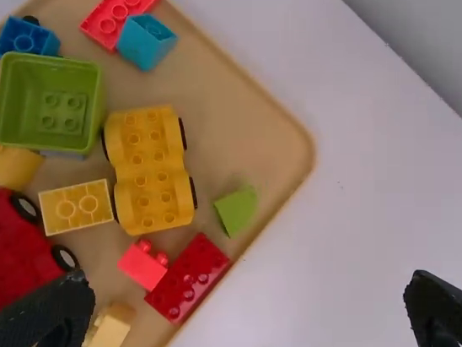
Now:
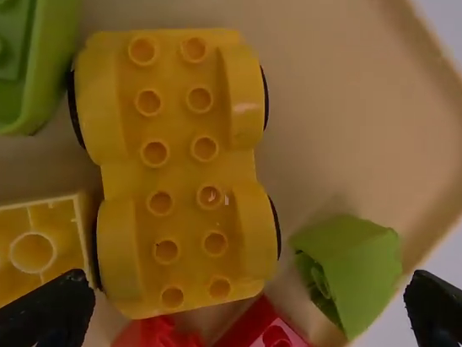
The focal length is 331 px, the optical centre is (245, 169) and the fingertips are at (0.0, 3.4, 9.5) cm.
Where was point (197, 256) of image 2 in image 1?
[158, 204]
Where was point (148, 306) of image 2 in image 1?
[138, 228]
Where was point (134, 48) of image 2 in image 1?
[127, 118]
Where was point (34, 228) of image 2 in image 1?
[88, 194]
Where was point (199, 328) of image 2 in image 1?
[166, 250]
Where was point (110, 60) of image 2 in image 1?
[117, 124]
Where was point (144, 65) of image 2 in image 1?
[130, 124]
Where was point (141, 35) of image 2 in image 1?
[129, 113]
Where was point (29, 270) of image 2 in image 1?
[87, 212]
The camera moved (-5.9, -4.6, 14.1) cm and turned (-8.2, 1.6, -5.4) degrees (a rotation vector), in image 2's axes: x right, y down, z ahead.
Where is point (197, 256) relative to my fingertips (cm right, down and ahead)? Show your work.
Match in image 1: (158, 204)
Lens distortion: small
Without the rotation = (158, 204) rotated by (8.2, -1.6, 5.4) degrees = (148, 148)
Parallax in y = 148 - 256 = -108 px
Pixels from centre = 148 - 169 = -21 px
Depth = (focal length × move down - pixels from centre × move ahead) / parallax = (331 × (-4.6) - (-21) × 14.1) / (-108) = (-1522.6 - (-296.1)) / (-108) = -1226.5 / (-108) = 11.4 cm
Right of the camera = (x - centre x) × depth / focal length = (197 - 245) × 11.4 / 331 = -1.7 cm
Down from the camera = (y - centre y) × depth / focal length = (256 - 169) × 11.4 / 331 = 3.0 cm
From the fingertips = (right, down, depth) - fingertips = (-1.7, 3.0, 11.4) - (0.0, 3.4, 9.5) = (-1.7, -0.4, 1.9) cm
Between the fingers? no
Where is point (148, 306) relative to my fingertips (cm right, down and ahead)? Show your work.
Match in image 1: (138, 228)
Lens distortion: small
Without the rotation = (138, 228) rotated by (8.2, -1.6, 5.4) degrees = (126, 170)
Parallax in y = 170 - 306 = -136 px
Pixels from centre = 170 - 169 = 1 px
Depth = (focal length × move down - pixels from centre × move ahead) / parallax = (331 × (-4.6) - 1 × 14.1) / (-136) = (-1522.6 - 14.1) / (-136) = -1536.7 / (-136) = 11.3 cm
Right of the camera = (x - centre x) × depth / focal length = (148 - 245) × 11.3 / 331 = -3.3 cm
Down from the camera = (y - centre y) × depth / focal length = (306 - 169) × 11.3 / 331 = 4.7 cm
From the fingertips = (right, down, depth) - fingertips = (-3.3, 4.7, 11.3) - (0.0, 3.4, 9.5) = (-3.3, 1.3, 1.8) cm
Between the fingers? no
